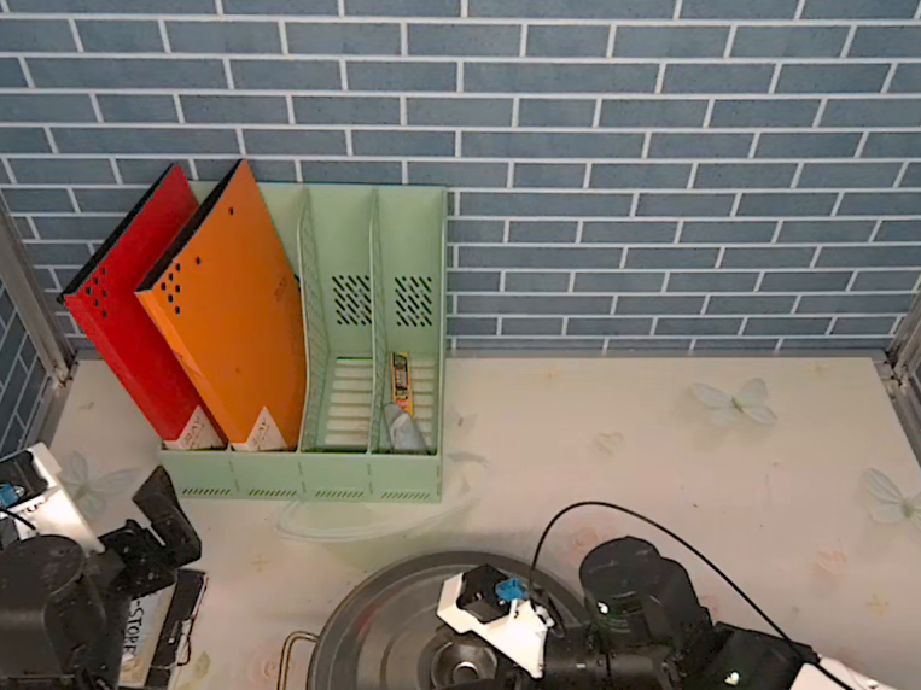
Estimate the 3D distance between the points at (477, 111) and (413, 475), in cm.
43.1
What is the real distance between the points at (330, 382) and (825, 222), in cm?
66.3
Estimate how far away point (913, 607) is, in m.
0.994
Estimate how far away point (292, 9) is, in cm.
89.9
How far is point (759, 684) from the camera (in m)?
0.574
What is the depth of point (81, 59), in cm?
94.0
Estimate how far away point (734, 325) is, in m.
1.235
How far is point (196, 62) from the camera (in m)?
0.940
